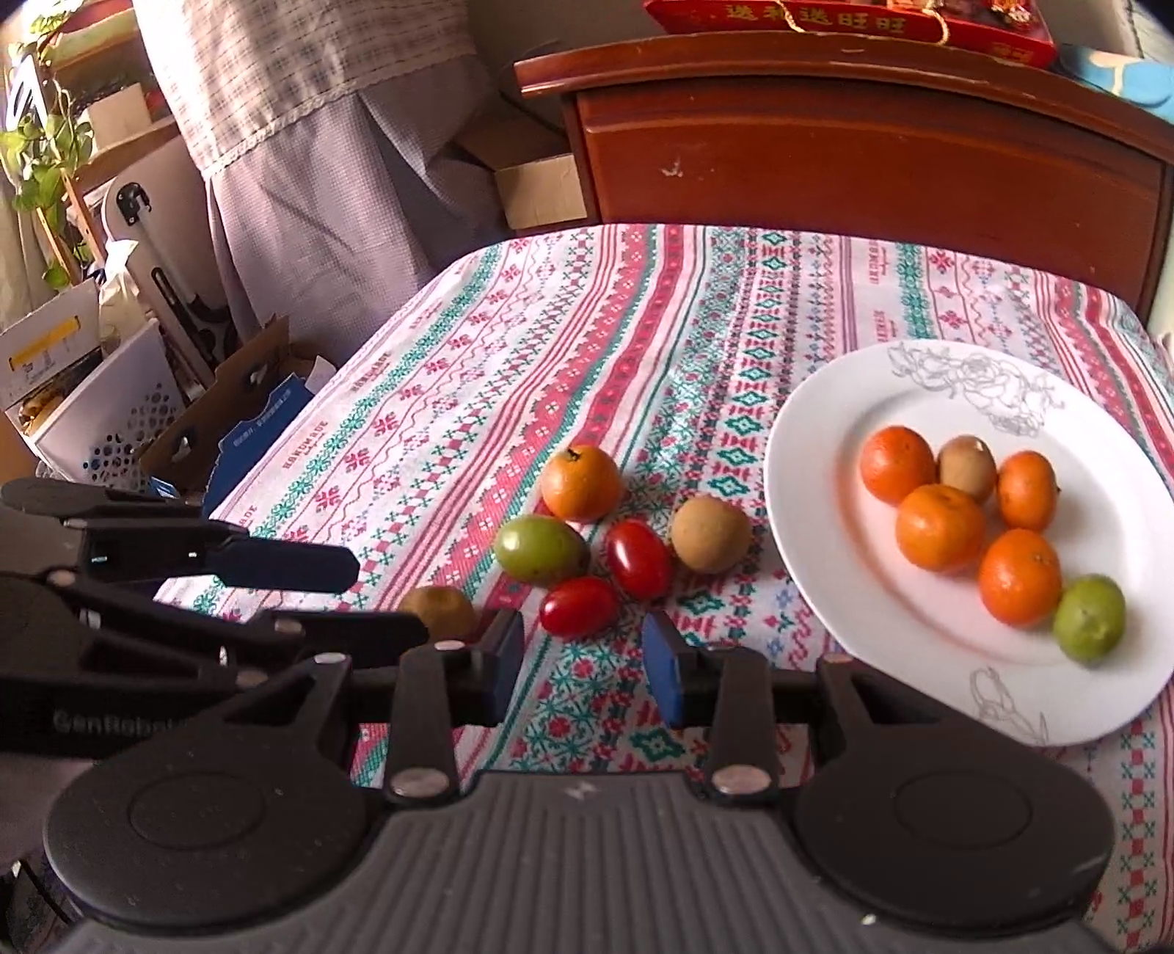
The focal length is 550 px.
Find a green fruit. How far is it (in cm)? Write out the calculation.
Pixel: (539, 549)
Opposite edges: (495, 538), (588, 564)
Span in the image = √((588 - 495)² + (564 - 538)²) = 97 px
True span ≈ 3.6 cm
Distance = focal length · true span / span in the image = 550 · 3.6 / 97 = 20.4 cm
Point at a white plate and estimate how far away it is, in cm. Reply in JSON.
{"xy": [843, 470], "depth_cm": 20.7}
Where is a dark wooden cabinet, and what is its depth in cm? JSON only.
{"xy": [866, 139], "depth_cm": 26.2}
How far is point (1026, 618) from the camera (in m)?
0.13
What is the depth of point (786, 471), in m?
0.20
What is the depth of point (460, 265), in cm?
43.7
